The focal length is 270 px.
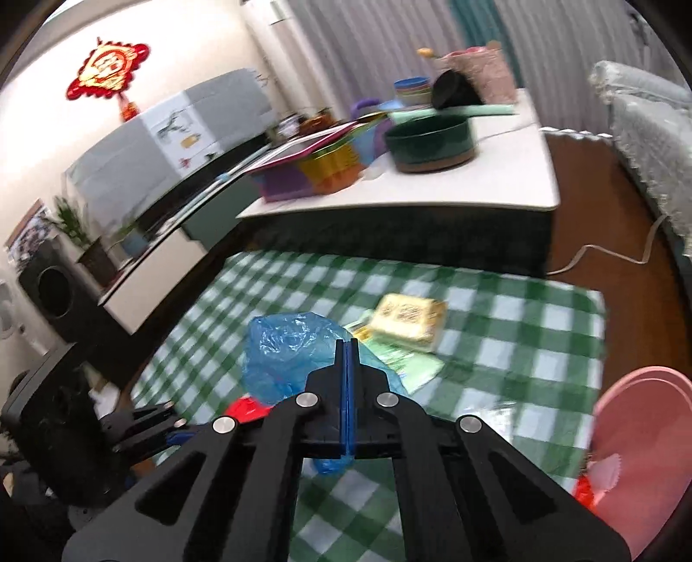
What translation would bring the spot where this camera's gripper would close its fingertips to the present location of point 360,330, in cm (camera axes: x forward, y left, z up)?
(17.7, -1.5, -1.7)

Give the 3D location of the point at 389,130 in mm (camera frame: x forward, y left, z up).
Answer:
(376, -71, 248)

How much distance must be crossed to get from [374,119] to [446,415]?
511 mm

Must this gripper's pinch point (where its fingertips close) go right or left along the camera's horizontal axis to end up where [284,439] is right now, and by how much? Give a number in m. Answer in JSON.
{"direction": "left", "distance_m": 0.017}

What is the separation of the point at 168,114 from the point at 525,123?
64.68 inches

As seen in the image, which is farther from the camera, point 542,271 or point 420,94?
point 420,94

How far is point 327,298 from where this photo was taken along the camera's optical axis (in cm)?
38.3

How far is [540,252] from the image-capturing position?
231 millimetres

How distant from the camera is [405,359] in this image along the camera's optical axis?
0.261m

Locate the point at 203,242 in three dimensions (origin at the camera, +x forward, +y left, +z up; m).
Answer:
(1.248, 0.755, 0.220)

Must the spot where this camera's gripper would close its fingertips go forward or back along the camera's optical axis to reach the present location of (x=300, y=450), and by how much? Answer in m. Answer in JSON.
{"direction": "back", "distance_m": 0.065}

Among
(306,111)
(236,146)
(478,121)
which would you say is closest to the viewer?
(478,121)

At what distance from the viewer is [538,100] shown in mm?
1136

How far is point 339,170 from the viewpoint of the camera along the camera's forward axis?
382 millimetres

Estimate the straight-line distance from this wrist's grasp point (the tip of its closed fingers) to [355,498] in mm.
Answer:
153

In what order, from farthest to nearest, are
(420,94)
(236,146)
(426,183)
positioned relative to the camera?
1. (236,146)
2. (420,94)
3. (426,183)

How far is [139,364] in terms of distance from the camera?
105.6 cm

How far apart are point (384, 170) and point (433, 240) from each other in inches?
6.29

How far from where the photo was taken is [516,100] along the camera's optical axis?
1.682 ft

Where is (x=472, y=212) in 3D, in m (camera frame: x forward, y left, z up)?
(0.251, -0.134, 0.075)

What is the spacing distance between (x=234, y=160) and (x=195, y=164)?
271mm

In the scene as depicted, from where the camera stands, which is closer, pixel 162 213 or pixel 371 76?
pixel 162 213

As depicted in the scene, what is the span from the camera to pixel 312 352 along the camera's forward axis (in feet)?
0.440

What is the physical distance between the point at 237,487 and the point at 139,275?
1.339 meters

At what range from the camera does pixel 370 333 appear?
0.287 m

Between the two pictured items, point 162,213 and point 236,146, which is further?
point 236,146

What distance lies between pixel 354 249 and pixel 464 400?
0.911ft
